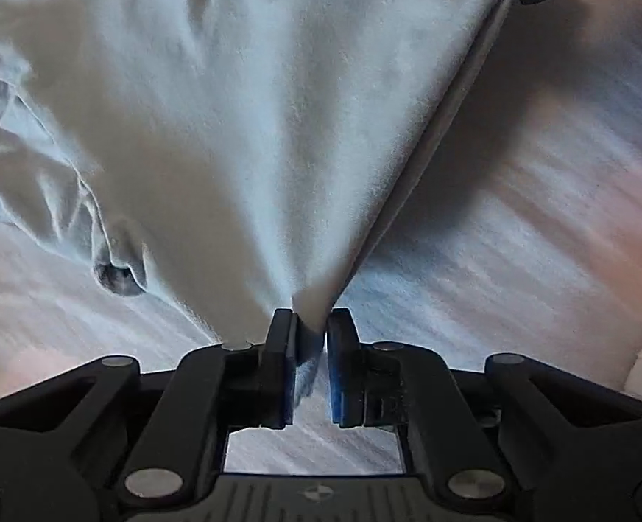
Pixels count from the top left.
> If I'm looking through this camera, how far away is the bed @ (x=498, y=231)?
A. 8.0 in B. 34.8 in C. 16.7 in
A
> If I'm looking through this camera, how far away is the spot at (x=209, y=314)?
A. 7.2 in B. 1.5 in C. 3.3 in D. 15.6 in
A
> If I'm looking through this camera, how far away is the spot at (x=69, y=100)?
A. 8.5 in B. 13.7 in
A
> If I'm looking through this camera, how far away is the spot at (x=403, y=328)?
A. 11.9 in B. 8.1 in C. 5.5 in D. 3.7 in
B
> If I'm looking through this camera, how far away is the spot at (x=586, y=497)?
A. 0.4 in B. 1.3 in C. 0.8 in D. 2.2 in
D
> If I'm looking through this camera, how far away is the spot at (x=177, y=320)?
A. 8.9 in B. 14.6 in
A
